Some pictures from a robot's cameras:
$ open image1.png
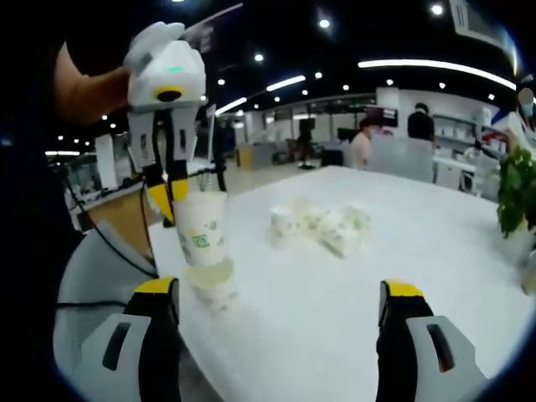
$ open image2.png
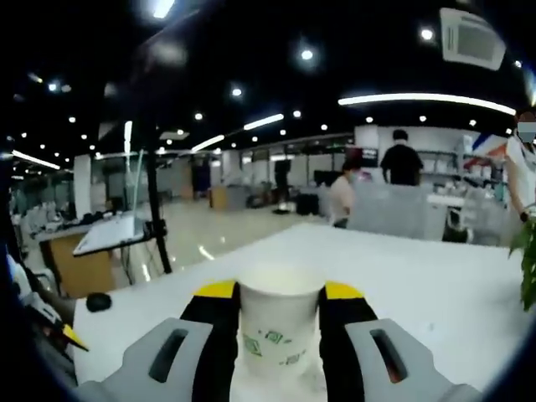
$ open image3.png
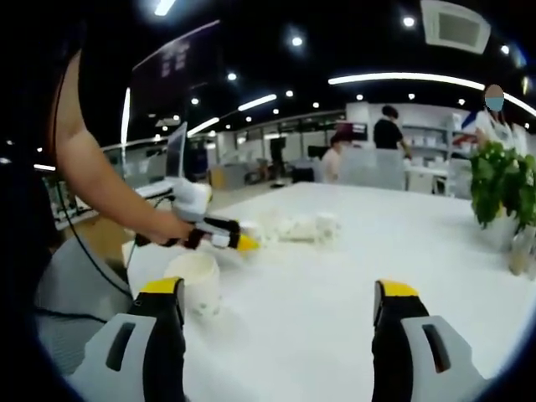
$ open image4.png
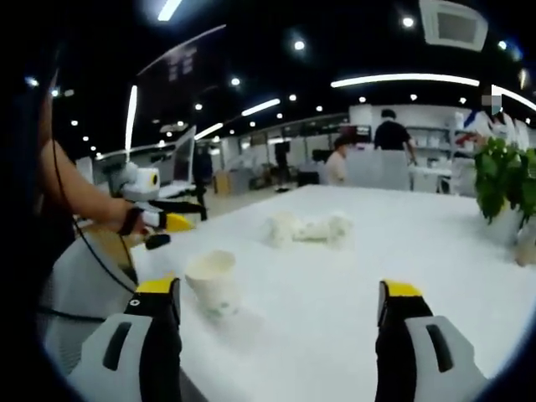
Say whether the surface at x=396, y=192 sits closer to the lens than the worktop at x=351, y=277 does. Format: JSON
{"estimate": false}
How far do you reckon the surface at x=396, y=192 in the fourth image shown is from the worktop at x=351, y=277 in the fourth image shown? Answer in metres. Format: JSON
{"estimate_m": 0.86}
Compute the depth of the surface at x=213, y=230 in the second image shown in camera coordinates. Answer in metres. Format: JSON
{"estimate_m": 3.51}
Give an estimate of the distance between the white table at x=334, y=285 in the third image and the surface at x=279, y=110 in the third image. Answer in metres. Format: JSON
{"estimate_m": 5.47}
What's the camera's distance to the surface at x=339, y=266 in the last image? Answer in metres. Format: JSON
{"estimate_m": 0.33}
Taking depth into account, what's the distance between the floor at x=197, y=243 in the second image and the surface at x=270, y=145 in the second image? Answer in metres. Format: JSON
{"estimate_m": 3.83}
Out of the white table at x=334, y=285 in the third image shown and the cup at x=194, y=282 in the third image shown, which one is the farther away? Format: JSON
{"estimate": "white table"}
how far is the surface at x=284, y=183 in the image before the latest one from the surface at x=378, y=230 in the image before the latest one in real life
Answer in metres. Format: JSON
{"estimate_m": 4.64}
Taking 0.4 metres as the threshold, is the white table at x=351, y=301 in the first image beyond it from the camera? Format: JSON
{"estimate": false}
